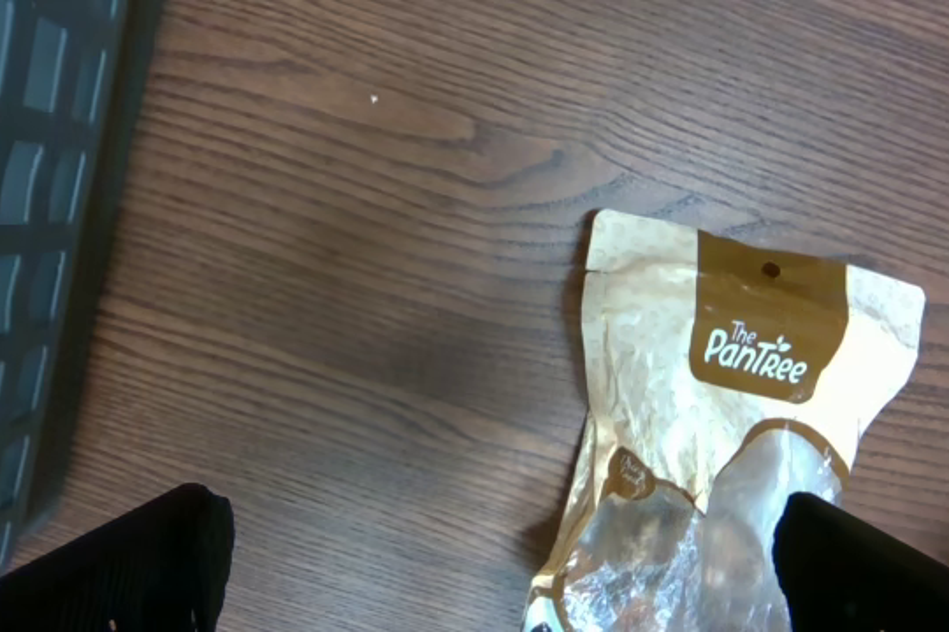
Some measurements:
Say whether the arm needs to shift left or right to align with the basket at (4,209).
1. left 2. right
1. left
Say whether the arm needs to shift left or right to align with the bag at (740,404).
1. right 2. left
1. right
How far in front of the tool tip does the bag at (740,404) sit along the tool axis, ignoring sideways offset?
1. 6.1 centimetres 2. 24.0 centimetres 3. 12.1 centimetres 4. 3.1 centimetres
3. 12.1 centimetres
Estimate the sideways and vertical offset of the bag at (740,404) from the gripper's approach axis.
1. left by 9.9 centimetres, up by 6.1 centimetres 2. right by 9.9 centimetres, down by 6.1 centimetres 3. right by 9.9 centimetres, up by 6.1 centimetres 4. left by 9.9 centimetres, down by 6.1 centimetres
2. right by 9.9 centimetres, down by 6.1 centimetres
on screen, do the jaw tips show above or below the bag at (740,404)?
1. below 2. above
1. below
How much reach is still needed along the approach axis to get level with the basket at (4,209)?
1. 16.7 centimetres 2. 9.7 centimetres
2. 9.7 centimetres
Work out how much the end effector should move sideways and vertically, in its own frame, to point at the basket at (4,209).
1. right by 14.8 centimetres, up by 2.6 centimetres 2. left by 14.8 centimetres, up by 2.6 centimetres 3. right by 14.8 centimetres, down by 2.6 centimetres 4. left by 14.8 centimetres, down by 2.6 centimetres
2. left by 14.8 centimetres, up by 2.6 centimetres
